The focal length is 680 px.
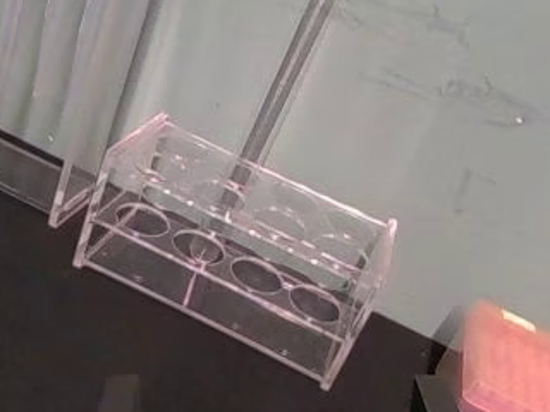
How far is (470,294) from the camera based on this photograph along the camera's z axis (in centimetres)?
42.5

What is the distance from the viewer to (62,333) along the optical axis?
325 mm

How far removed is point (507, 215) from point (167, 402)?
22.1cm

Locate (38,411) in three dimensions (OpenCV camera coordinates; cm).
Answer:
(-10.0, 8.7, 28.5)

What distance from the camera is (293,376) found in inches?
14.15

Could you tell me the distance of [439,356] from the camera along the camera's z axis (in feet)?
1.40

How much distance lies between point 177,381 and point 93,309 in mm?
59

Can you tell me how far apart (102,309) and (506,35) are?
10.10 inches

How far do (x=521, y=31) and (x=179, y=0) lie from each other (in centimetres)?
19.3

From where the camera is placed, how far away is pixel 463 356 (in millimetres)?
368

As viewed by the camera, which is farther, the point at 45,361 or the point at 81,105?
the point at 81,105

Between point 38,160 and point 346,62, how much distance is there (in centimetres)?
20.7

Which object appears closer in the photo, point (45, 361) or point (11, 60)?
point (45, 361)

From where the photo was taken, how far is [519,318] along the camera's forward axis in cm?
40.7

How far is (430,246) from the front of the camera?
419 millimetres

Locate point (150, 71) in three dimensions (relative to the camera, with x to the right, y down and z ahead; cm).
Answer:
(-7.9, -8.5, 42.1)

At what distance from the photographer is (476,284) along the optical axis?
421 millimetres

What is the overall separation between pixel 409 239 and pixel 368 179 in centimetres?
4.6

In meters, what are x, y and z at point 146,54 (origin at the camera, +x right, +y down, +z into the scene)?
(-0.080, -0.095, 0.417)

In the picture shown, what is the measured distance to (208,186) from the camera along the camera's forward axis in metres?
0.42
